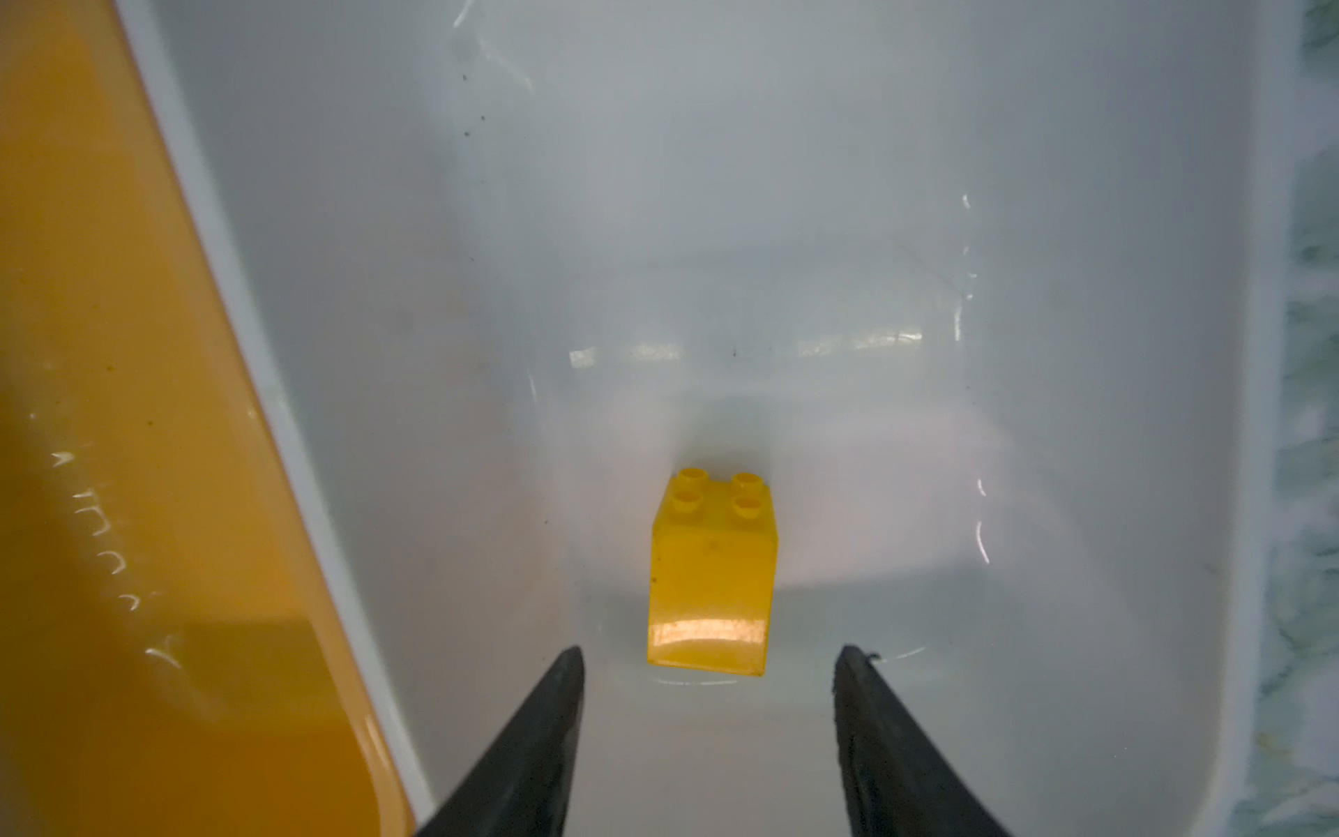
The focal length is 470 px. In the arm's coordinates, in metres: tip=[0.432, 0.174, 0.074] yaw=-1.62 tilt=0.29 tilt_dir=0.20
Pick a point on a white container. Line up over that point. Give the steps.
White container: at (942, 217)
Going straight down, the gripper lands at: (704, 604)
Gap right in the picture: about 0.063 m
Gap up in the picture: about 0.091 m
Picture right, in the arm's axes = (cos(yaw), sin(yaw)) = (cos(-1.62), sin(-1.62)) = (-0.049, -0.999)
Picture up, in the arm's axes = (-sin(yaw), cos(yaw)) = (0.999, -0.049)
Move = gap right * picture right + gap up * picture up = 0.063 * (-0.049, -0.999) + 0.091 * (0.999, -0.049) = (0.088, -0.067) m
Goal = tip + move = (0.432, 0.174) + (0.088, -0.067) = (0.520, 0.107) m
Distance to move = sqrt(0.088^2 + (-0.067)^2) = 0.111 m
Lined up already (within 0.02 m)? 0.111 >= 0.02, so no
